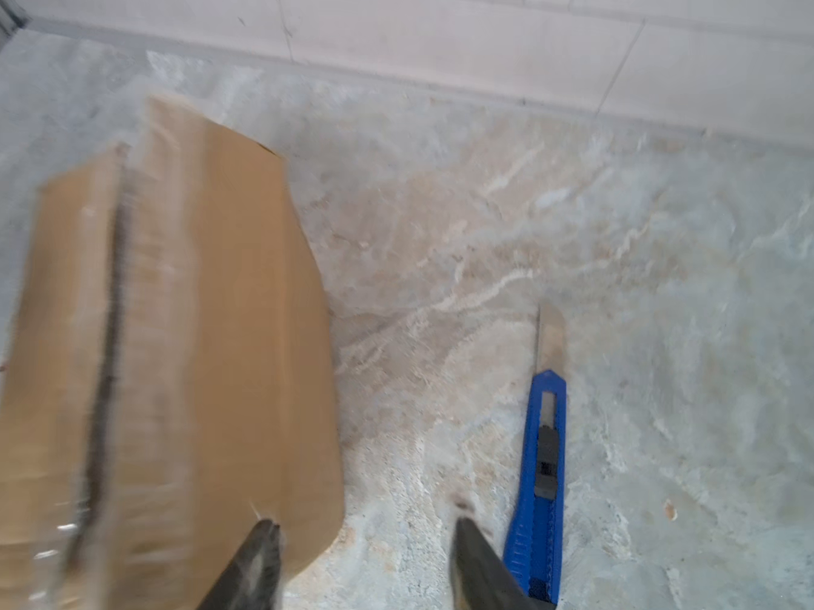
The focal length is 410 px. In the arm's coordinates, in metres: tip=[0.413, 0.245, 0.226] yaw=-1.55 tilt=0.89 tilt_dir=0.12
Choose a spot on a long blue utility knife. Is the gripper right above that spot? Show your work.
Long blue utility knife: at (533, 553)
Where the gripper would land: (387, 518)
Offset right in the image ≈ 0.094 m
Offset up in the image ≈ -0.019 m
Image right, in the arm's axes = (cos(yaw), sin(yaw)) = (cos(-1.55), sin(-1.55)) = (0.021, -1.000)
Image up, in the arm's axes = (-sin(yaw), cos(yaw)) = (1.000, 0.021)
Move = offset right * image right + offset up * image up = 0.094 * (0.021, -1.000) + (-0.019) * (1.000, 0.021) = (-0.017, -0.094) m
New position = tip + move = (0.413, 0.245) + (-0.017, -0.094) = (0.396, 0.151) m
Length of the move = sqrt((-0.017)^2 + (-0.094)^2) = 0.096 m
Lined up (within 0.02 m)? 0.096 >= 0.02, so no
